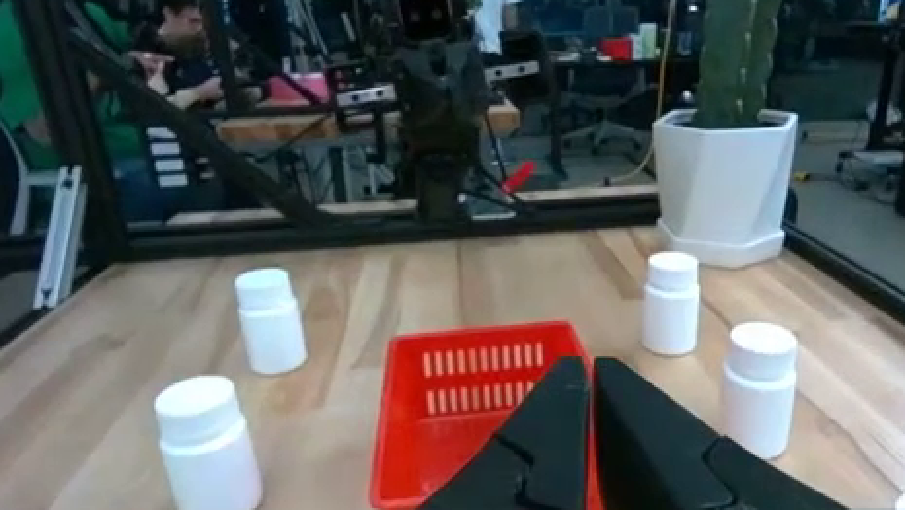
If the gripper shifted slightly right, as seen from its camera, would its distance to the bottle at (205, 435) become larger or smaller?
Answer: larger
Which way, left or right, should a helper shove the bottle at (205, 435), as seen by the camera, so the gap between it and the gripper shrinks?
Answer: right
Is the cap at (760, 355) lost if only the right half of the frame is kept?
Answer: no
